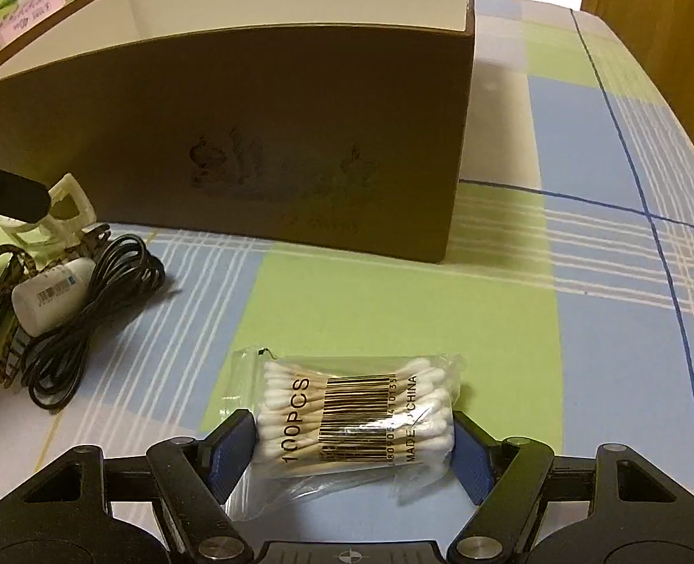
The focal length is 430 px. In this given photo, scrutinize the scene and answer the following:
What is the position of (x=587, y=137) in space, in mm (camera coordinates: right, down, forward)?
(178, -111, 280)

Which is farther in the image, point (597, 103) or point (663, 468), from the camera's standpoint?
point (597, 103)

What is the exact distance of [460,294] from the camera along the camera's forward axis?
202 millimetres

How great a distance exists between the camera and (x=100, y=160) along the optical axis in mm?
205

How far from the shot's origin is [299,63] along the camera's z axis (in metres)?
0.14

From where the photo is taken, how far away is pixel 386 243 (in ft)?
0.69

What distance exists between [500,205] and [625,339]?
0.10 m

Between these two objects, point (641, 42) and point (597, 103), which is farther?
point (641, 42)

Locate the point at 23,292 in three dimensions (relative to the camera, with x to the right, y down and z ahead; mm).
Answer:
(-155, 2, 169)

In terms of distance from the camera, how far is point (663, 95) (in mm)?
540

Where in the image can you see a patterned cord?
(5, 370)

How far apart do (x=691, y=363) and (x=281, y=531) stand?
204 millimetres

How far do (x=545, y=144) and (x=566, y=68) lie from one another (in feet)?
0.52

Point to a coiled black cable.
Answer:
[98,315]

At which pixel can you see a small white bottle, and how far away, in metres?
(51, 297), 0.177 metres

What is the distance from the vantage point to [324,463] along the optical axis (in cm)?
12.1

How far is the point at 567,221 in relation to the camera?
0.747ft

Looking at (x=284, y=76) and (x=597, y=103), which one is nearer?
(x=284, y=76)

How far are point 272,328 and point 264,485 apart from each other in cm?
7.6

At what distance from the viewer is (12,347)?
0.575 ft
